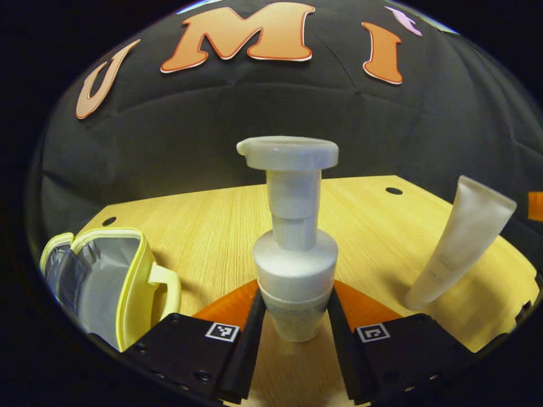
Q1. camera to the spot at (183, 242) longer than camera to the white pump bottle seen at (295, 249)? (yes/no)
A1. yes

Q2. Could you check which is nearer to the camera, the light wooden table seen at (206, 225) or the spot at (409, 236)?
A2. That would be the spot at (409, 236).

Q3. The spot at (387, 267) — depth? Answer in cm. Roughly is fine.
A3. Roughly 22 cm.

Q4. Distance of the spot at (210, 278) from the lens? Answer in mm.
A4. 239 mm.

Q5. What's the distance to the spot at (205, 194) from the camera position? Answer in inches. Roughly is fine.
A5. It's about 21 in away.

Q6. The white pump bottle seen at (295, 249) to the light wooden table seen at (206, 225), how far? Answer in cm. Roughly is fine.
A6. 32 cm

